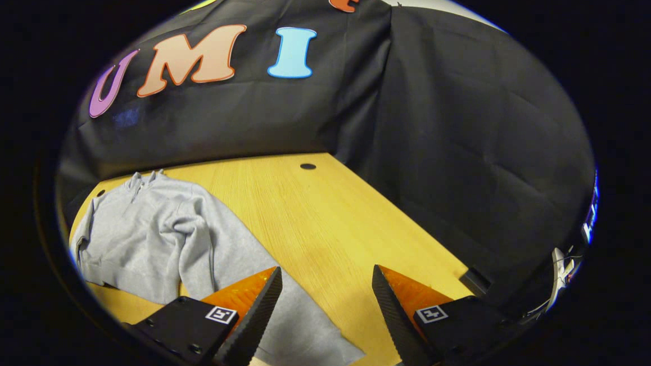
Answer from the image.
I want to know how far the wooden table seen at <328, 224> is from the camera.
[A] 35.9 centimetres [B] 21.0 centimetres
A
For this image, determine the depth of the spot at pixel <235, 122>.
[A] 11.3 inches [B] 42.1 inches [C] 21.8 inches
C
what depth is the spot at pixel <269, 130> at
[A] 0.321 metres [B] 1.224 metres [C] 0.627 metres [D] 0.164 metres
C
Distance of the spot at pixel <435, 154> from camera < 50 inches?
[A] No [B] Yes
B
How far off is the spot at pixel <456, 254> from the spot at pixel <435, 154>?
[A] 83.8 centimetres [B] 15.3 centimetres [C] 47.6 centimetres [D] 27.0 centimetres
C
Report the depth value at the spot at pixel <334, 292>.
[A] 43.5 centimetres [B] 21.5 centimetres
B
